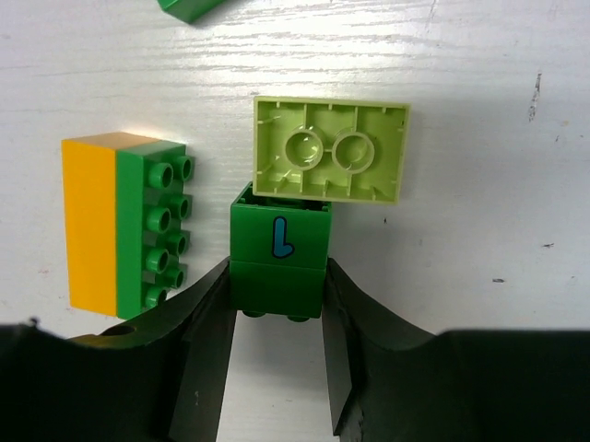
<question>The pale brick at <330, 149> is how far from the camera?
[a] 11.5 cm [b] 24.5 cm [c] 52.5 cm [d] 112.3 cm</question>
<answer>[a]</answer>
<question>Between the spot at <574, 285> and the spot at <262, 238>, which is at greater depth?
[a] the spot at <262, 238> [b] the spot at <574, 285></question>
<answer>[b]</answer>
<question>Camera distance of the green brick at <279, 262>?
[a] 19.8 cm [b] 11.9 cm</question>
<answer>[b]</answer>
